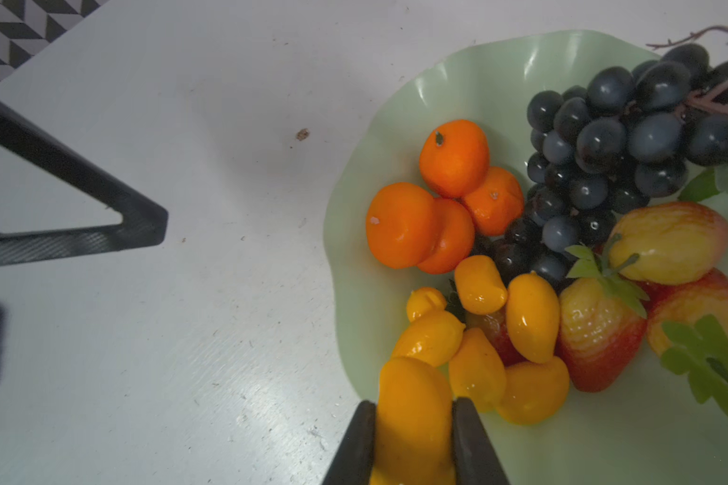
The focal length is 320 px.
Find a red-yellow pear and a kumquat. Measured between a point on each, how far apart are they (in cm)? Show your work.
Red-yellow pear: at (670, 240), depth: about 12.1 cm
Kumquat: at (413, 440), depth: about 7.7 cm
Gap in the image plane: about 11.2 cm
Depth gap = 12.1 - 7.7 = 4.4 cm
Total distance = sqrt(gap in the image plane^2 + depth gap^2) = sqrt(11.2^2 + 4.4^2) = 12.0 cm
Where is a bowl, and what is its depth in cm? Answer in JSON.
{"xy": [507, 69], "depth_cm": 18.5}
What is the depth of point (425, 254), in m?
0.162
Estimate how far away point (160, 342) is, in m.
0.222
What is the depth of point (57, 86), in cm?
33.5
